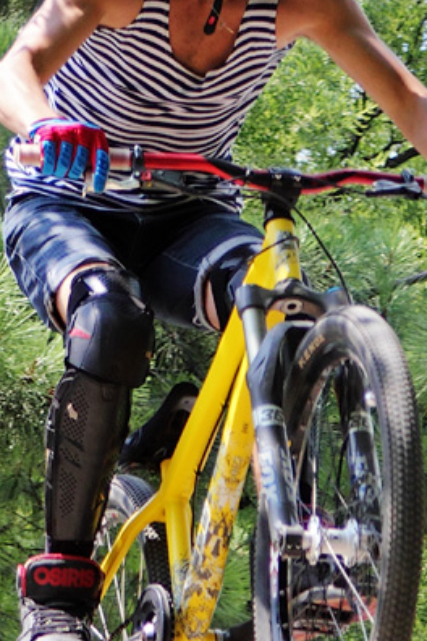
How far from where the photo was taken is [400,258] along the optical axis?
1137 cm

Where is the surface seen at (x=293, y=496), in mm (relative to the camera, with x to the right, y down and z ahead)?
(123, 269, 5341)

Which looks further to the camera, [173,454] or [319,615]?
[173,454]

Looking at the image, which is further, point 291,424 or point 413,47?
point 413,47

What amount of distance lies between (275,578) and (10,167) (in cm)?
170

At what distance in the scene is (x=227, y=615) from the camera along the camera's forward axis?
11385 mm

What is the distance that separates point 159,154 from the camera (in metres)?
5.48

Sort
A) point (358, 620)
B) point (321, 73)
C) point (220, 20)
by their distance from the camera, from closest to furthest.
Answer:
point (358, 620) → point (220, 20) → point (321, 73)

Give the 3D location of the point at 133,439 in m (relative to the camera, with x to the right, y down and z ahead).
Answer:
(-0.17, 0.25, 7.39)

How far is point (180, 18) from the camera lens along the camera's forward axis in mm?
6292

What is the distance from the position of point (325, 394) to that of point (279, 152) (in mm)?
24957

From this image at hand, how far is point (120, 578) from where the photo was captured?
25.2 ft

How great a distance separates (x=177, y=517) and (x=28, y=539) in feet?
27.3

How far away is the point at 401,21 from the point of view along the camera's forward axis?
35347 mm

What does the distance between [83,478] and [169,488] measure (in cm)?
24

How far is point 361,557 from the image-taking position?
5.15 meters

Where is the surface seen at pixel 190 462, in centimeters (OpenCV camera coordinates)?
(-4, 27, 660)

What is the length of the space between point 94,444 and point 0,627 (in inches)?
290

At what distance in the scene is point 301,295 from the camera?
5669mm

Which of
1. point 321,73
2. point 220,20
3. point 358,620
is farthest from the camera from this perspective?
point 321,73

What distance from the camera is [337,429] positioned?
216 inches

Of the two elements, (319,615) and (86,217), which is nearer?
(319,615)

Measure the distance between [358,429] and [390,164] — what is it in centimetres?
2918
